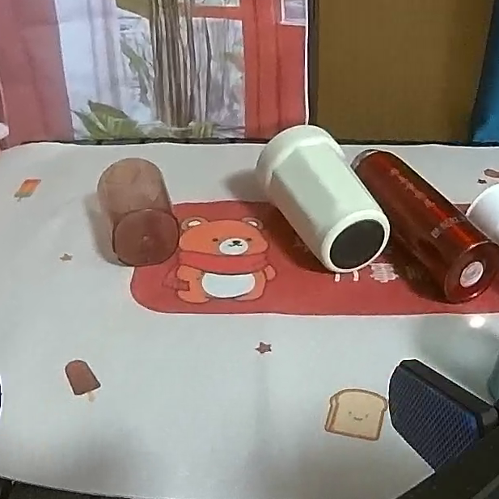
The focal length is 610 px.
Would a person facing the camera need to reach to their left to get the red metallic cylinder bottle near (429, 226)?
yes
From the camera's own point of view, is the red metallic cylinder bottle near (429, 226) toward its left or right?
right
